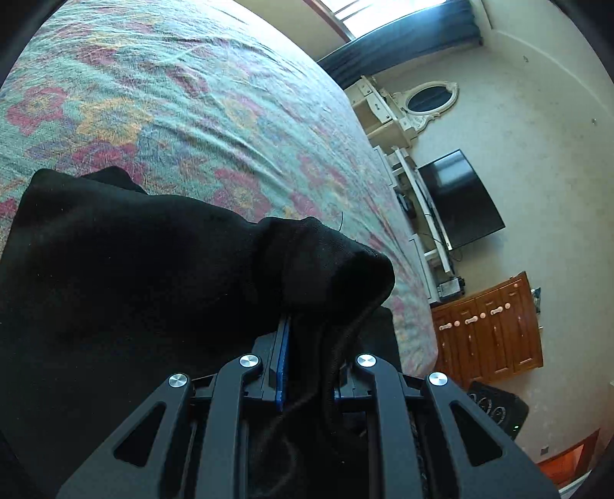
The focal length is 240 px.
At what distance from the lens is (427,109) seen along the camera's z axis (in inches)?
86.91

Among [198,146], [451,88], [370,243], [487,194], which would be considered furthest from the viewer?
[451,88]

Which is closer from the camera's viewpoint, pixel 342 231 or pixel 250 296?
pixel 250 296

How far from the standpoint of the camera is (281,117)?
15.91 inches

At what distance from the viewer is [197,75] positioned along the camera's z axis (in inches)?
9.66

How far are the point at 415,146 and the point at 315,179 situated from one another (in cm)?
250.9

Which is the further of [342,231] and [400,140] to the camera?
[400,140]

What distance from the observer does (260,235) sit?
0.439ft

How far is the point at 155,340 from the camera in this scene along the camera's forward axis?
0.375 feet

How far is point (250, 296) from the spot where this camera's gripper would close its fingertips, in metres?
0.034

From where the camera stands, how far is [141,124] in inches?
6.22

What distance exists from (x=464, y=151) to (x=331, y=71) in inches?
76.75

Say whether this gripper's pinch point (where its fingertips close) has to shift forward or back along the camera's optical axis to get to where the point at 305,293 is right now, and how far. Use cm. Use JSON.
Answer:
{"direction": "back", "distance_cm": 2.4}

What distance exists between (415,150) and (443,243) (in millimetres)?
1287

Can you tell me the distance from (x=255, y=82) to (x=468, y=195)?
6.210 ft

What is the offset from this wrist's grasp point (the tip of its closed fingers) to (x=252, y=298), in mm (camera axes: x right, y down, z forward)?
(-31, -11, 1)

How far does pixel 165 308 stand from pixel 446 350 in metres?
1.717

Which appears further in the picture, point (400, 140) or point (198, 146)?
point (400, 140)

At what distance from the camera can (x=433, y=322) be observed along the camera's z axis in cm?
143.2

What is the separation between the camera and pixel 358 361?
77 mm

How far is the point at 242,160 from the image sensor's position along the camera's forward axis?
0.871 ft

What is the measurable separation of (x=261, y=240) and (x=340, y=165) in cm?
48.7

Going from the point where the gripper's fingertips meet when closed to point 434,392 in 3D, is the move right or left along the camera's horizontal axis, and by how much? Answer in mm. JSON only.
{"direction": "right", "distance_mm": 39}

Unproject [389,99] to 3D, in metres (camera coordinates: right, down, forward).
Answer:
(1.059, -2.015, 2.397)

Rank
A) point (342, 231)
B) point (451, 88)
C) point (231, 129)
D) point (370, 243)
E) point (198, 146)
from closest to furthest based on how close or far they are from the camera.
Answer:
point (198, 146), point (231, 129), point (342, 231), point (370, 243), point (451, 88)

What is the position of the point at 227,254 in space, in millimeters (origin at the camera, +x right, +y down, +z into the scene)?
(-47, -1, 133)

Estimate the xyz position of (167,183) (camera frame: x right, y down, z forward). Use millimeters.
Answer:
(-122, -64, 172)
